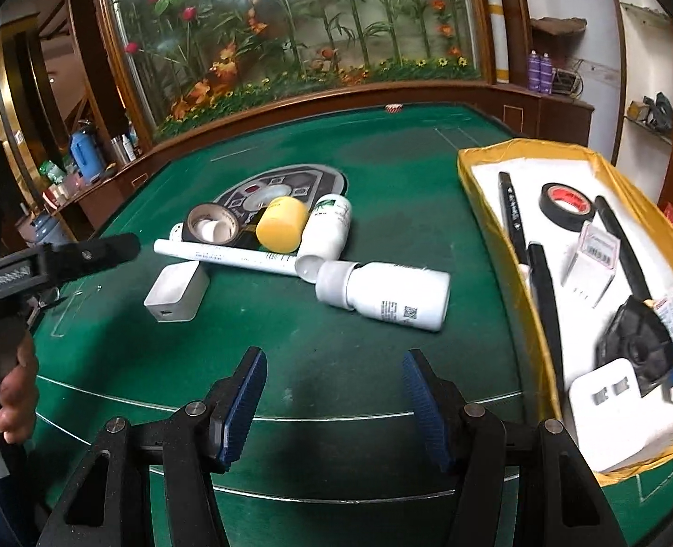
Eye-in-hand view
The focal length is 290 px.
- I'm checking: the yellow-rimmed tray seen at [485, 167] further than 10cm from the camera? Answer in JSON.
- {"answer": true}
- How far apart are the yellow-rimmed tray seen at [485, 167] and the red-cored tape roll seen at [566, 204] in real space, point to point (centimetres)? Answer in JSON.
- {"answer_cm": 9.2}
- Does the camera see the red-cored tape roll seen at [566, 204] at a greater distance than pixel [421, 159]? Answer in JSON.
- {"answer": false}
- Pixel [440, 237] vs pixel [158, 444]: how much deeper into the scene is the first (centimetres)? Answer in JSON.
- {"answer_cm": 16.7}
